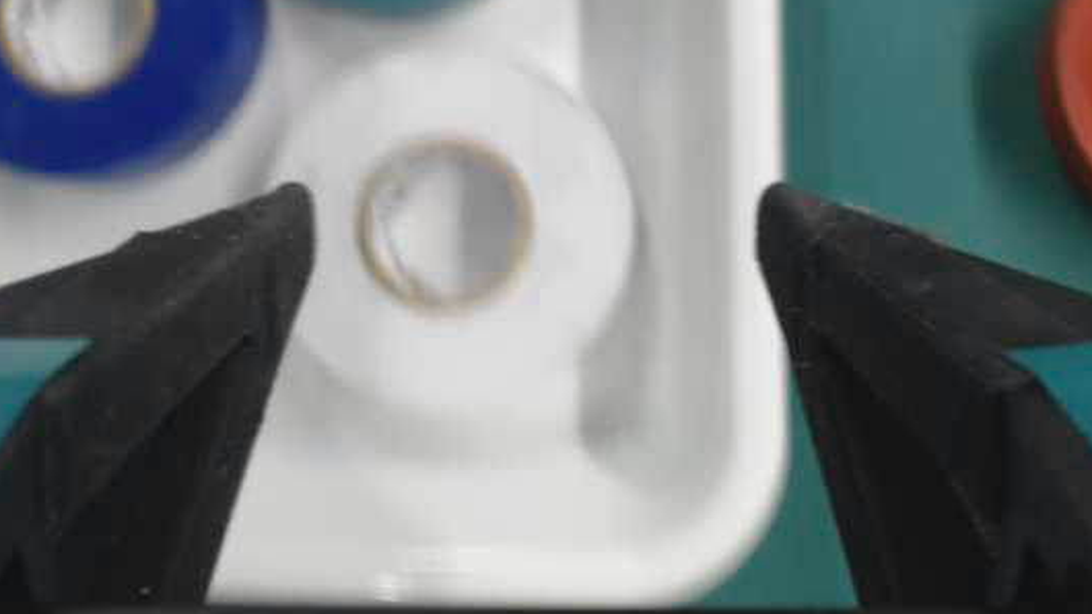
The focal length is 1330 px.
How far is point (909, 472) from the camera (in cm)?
13.0
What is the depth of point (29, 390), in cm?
9.7
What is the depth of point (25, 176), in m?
0.308
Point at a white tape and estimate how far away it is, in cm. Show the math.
Location: (421, 353)
Edge pixels: (438, 52), (478, 404)
Apparent size = √((478 − 438)² + (404 − 52)²) = 354 px
Real size ≈ 7.3 cm
Depth = focal length × real size ÷ apparent size = 1330 × 7.3 ÷ 354 = 27.4 cm
